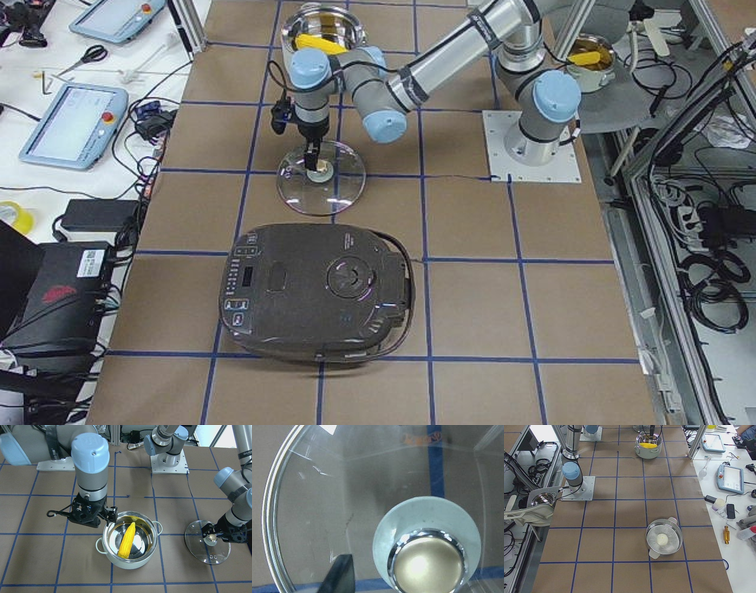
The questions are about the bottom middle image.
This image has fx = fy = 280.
the beige knob near x=428, y=563 observed depth	0.15 m
